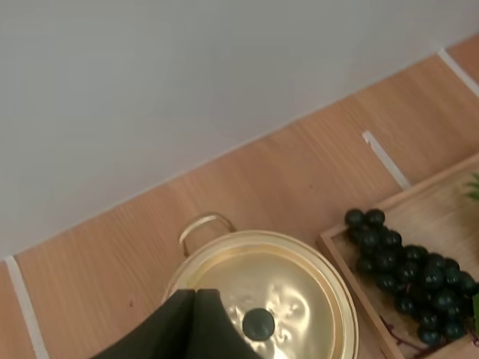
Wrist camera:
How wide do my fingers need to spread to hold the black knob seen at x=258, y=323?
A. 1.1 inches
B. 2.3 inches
A

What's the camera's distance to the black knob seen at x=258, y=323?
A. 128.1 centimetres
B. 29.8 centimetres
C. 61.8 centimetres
B

